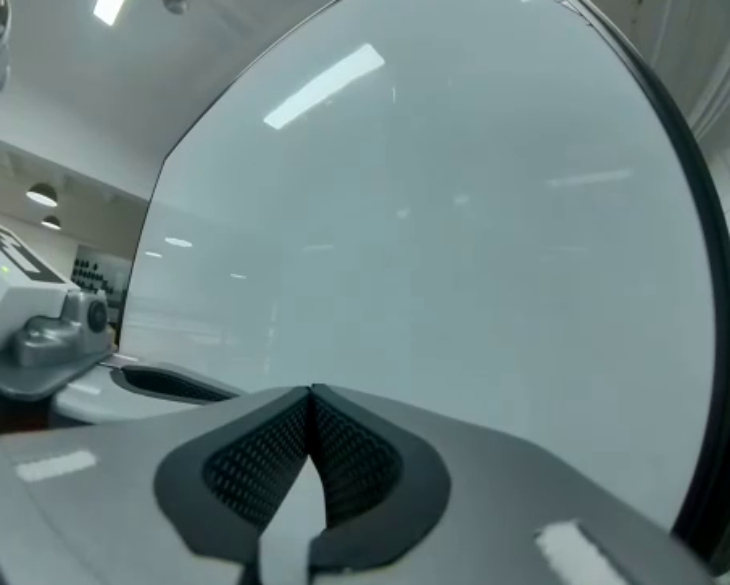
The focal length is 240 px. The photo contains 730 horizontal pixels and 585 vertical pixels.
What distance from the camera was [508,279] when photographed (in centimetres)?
13.2

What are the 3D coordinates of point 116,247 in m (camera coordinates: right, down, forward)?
(-4.652, -0.771, 3.076)

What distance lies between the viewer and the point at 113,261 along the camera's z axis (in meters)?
3.285

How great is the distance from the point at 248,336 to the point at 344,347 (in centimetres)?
12.1

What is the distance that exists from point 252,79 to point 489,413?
62.3 centimetres

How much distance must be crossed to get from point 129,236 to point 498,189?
18.248 ft

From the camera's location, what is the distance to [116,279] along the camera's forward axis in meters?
3.468

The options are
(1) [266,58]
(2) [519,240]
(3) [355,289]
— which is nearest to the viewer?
(2) [519,240]

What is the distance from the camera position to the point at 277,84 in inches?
11.57

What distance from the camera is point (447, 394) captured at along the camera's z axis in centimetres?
14.0

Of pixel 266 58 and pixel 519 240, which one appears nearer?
pixel 519 240

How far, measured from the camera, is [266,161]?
0.880 ft

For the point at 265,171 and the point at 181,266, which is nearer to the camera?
the point at 265,171

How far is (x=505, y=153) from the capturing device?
0.137m

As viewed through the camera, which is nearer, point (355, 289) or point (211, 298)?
point (355, 289)

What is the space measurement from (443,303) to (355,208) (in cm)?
10.2

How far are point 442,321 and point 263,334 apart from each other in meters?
0.167

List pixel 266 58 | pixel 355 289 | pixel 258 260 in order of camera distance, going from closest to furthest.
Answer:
pixel 355 289
pixel 258 260
pixel 266 58

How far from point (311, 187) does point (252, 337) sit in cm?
16.6

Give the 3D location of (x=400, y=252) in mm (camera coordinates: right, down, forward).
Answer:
(25, -27, 168)

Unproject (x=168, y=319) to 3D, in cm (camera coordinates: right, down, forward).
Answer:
(-36.2, 6.1, 36.2)

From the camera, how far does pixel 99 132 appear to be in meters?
1.146

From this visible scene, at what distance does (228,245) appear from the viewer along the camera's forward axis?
0.930 feet
